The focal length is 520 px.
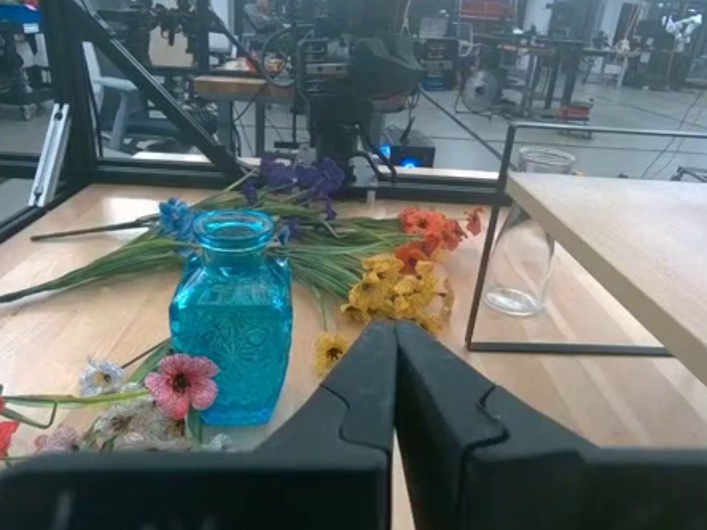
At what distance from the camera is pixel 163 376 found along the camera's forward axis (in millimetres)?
259

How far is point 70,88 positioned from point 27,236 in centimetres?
23.7

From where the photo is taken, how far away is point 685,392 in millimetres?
382

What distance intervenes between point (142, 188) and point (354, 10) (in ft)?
1.224

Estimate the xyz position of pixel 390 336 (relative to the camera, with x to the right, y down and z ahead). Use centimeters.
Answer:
(0.7, 1.3, 9.6)

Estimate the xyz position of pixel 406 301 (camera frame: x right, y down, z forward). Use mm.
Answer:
(43, 29, 415)

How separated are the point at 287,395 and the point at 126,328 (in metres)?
0.153

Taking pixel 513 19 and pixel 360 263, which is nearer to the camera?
pixel 360 263

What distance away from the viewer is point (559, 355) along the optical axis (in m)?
0.417

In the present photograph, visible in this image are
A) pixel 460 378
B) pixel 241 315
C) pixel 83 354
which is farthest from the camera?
pixel 83 354

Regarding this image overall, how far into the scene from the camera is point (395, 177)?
0.766 metres

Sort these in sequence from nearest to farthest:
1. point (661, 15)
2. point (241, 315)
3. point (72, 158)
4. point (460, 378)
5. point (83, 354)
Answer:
point (460, 378) → point (241, 315) → point (83, 354) → point (72, 158) → point (661, 15)

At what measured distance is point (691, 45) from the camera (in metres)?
3.733

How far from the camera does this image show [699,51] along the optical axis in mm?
3720

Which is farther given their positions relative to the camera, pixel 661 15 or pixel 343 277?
pixel 661 15

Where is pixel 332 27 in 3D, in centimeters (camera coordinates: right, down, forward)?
(-2.5, -27.9, 60.4)

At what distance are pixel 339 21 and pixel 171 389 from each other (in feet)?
1.605

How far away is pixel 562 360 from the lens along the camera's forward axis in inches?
16.13

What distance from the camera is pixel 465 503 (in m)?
0.064

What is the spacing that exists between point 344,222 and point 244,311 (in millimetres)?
299

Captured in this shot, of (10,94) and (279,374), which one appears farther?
(10,94)

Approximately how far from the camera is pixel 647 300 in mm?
197

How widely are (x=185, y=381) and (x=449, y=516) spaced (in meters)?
0.220
